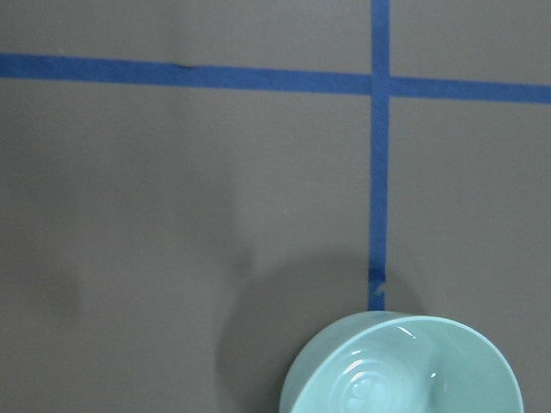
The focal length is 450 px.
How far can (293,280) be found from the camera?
9.02 inches

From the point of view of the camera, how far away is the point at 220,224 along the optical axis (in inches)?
8.59

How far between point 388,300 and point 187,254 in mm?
109

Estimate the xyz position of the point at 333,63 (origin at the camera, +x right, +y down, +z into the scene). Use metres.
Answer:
(0.028, -0.070, 0.223)

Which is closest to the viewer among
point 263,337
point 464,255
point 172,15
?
point 172,15

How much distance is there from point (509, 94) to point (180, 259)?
0.195 metres

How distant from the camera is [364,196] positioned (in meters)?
0.234

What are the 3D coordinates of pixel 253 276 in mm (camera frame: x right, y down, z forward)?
(-11, 35, 224)

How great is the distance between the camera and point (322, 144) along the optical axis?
0.226 meters

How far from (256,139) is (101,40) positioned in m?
0.080

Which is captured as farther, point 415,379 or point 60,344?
point 415,379

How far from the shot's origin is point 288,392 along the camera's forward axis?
0.206 metres

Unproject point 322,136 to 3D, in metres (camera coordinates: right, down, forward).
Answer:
(0.023, -0.035, 0.226)

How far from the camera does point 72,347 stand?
209 millimetres

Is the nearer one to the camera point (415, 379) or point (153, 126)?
point (153, 126)

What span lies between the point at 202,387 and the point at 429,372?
0.396ft

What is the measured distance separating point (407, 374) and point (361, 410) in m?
0.031

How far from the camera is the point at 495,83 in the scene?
0.802ft

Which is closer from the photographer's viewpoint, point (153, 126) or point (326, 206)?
point (153, 126)

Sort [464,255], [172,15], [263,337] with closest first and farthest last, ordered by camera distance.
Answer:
[172,15]
[263,337]
[464,255]

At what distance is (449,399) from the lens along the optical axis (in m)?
0.242

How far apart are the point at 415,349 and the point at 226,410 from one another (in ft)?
0.341

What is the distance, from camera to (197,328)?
0.221m
